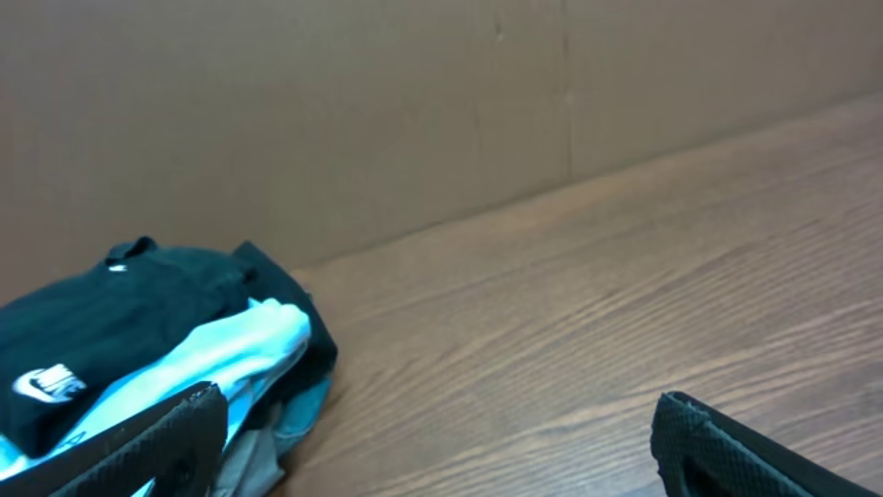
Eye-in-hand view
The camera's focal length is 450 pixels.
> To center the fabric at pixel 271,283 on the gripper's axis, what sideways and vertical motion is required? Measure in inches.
Go 6.4 inches to the left and 5.7 inches down.
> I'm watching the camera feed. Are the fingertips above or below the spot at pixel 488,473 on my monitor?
In the picture, the fingertips are above the spot at pixel 488,473.
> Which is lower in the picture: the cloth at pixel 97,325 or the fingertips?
The fingertips are lower in the picture.
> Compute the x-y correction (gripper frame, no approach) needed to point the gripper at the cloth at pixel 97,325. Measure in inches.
The in-plane displacement from the gripper axis to the cloth at pixel 97,325 amounts to 9.5 inches to the left and 4.4 inches down.
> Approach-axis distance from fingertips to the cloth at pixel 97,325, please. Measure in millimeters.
Looks like 185 millimeters.
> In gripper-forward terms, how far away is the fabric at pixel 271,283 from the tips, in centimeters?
About 29.7 centimeters, forward only.
